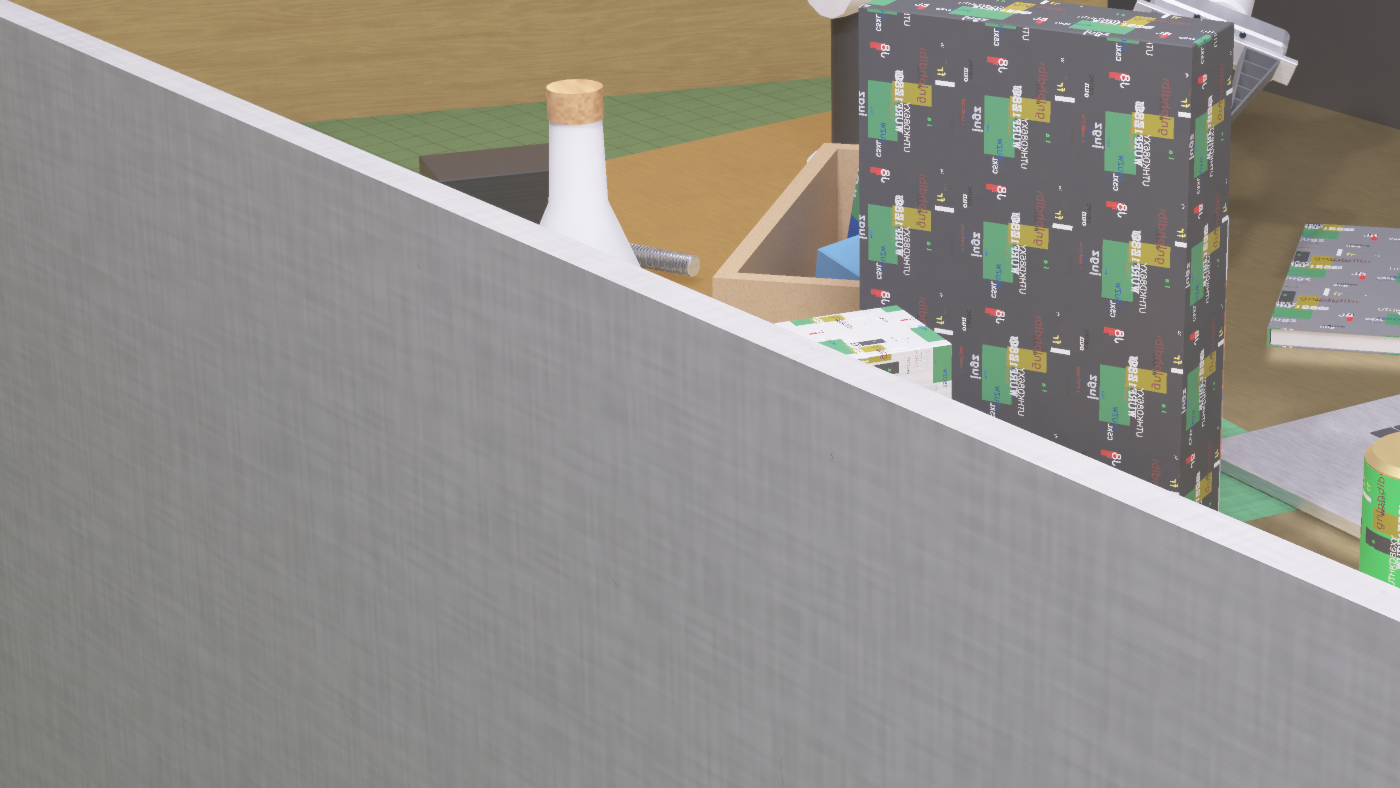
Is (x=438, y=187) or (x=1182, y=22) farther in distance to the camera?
(x=1182, y=22)

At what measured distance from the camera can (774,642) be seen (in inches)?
56.86

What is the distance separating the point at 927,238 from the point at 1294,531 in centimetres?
28.7

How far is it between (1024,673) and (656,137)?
4.173 metres

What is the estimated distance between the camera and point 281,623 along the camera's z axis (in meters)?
1.823

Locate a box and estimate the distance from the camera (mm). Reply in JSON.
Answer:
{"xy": [1057, 216], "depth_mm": 1918}

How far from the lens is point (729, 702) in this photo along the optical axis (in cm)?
148.3

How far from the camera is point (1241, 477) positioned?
2.109 meters

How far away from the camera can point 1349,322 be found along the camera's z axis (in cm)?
234.5

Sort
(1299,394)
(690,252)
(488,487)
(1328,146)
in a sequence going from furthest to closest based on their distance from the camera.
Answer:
(1328,146)
(690,252)
(1299,394)
(488,487)

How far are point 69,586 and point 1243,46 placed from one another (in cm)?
90.4

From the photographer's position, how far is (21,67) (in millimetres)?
1939

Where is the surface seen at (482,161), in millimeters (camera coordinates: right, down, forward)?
(-154, -164, 2465)

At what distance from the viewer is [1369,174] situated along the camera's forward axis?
106.79 inches

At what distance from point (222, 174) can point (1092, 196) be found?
0.476 meters

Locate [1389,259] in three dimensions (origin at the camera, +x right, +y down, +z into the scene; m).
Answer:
(0.488, -0.095, 2.470)

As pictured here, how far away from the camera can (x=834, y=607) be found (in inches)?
55.22

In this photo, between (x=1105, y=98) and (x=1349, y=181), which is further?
(x=1349, y=181)
